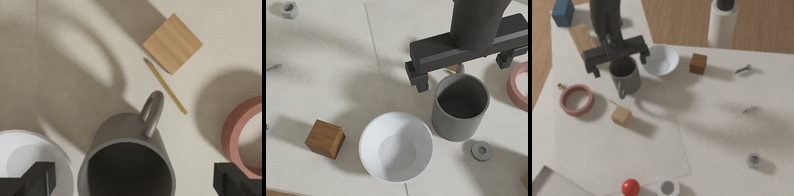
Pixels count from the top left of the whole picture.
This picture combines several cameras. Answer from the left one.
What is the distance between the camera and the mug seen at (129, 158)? ~26.8 centimeters
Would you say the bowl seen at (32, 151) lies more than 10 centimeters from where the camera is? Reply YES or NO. YES
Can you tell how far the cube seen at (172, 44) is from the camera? ~21.3 centimeters
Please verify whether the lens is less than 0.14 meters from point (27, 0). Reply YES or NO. NO
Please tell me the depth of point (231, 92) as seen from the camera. ~25.9 centimeters
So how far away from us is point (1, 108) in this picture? ~26.3 centimeters
